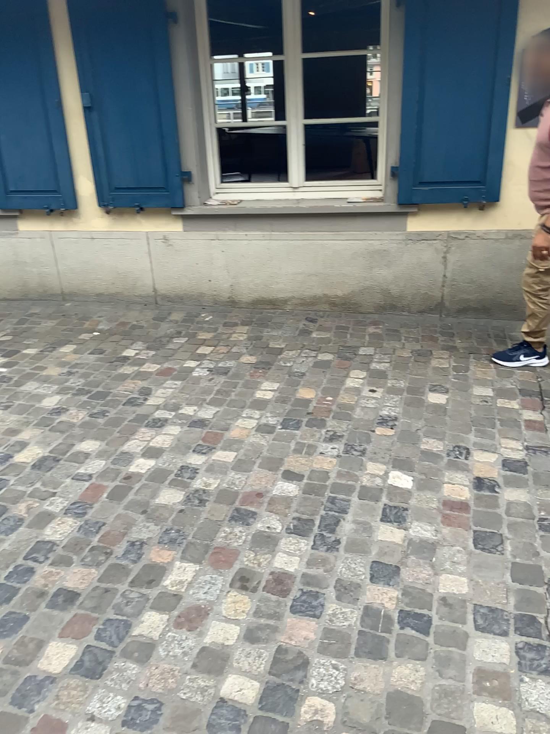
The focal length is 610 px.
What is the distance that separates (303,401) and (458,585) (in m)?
1.25

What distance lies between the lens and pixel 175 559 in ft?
6.49

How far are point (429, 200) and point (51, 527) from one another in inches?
106

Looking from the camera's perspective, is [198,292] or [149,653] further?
[198,292]

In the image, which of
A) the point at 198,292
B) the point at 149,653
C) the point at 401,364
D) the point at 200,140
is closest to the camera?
the point at 149,653

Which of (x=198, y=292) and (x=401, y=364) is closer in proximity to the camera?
(x=401, y=364)

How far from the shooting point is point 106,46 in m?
3.57

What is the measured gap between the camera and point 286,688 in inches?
60.7

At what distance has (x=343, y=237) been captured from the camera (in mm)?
3785

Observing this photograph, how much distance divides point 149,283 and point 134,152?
33.8 inches

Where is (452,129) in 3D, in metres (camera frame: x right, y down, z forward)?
(1.00, -1.28, 3.40)

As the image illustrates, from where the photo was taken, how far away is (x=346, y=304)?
3963 millimetres

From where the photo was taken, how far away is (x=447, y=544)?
198cm

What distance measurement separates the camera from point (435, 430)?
8.63 feet

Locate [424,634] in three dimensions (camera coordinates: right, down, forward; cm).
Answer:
(41, 76, 168)

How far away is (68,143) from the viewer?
3801 millimetres

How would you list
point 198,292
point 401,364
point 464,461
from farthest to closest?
point 198,292, point 401,364, point 464,461

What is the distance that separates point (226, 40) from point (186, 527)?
287cm

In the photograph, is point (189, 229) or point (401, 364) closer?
point (401, 364)

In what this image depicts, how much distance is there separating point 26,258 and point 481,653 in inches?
152

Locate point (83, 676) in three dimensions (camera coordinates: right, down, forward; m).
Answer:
(-0.50, 0.83, 1.60)

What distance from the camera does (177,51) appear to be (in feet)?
12.0

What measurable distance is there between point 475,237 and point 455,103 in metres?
0.77
